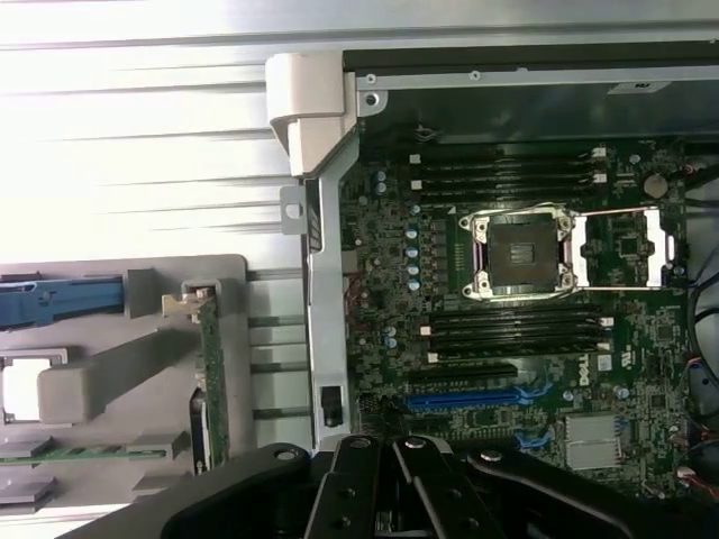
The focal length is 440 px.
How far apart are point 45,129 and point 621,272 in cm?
49.6

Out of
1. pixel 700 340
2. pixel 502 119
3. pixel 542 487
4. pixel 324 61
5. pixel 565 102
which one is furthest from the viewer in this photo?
pixel 700 340

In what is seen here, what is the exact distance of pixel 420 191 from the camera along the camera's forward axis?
349 mm

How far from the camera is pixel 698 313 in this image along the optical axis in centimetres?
37.6

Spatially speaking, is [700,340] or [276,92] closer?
[276,92]

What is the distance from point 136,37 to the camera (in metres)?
0.362

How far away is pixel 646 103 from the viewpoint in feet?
0.916

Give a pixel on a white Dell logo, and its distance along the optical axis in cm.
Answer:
(584, 370), 36.7 cm

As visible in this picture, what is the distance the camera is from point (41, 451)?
1.158ft

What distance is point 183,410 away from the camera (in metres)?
0.371

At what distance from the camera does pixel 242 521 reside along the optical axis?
8.9 centimetres

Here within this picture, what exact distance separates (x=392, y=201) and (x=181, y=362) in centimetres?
22.1

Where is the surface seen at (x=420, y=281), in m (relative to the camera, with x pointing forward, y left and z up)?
(0.359, -0.050, -0.005)

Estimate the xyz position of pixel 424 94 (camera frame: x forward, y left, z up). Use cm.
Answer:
(22.0, -3.3, 9.0)

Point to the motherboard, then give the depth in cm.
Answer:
(494,371), 35.9 cm

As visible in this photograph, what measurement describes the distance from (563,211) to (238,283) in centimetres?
27.4

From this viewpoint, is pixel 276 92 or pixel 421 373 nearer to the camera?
pixel 276 92

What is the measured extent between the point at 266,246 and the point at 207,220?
5.5 centimetres

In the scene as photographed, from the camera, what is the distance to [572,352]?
0.355m
